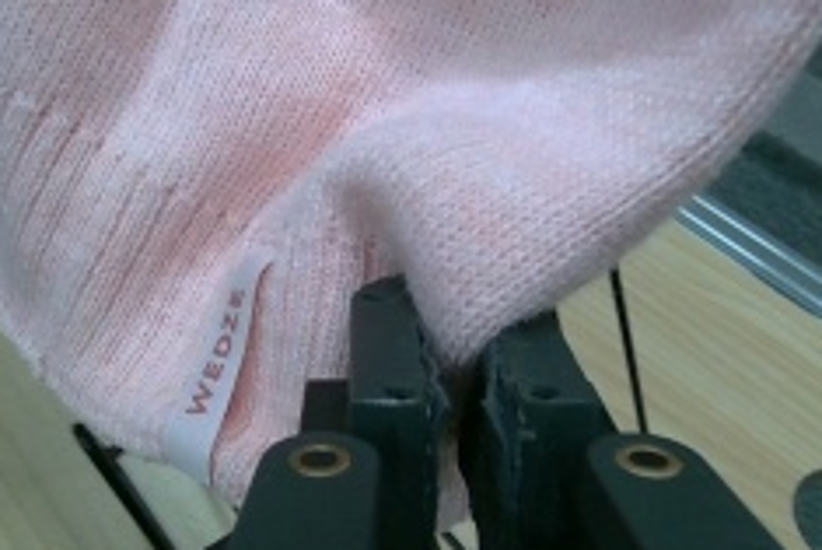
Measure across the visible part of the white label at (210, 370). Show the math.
True size ≈ 4.1 cm
Endpoints: (183, 471), (241, 262)
Size in pixels = √((241 - 183)² + (471 - 262)²) = 217 px
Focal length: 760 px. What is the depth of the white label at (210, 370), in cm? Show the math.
Depth = focal length × true size / size in pixels = 760 × 4.1 / 217 = 14.4 cm
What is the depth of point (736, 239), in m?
1.160
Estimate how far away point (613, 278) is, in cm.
39.9
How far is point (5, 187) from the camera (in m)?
0.152
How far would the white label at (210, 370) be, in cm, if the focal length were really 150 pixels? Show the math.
Depth = focal length × true size / size in pixels = 150 × 4.1 / 217 = 2.8 cm
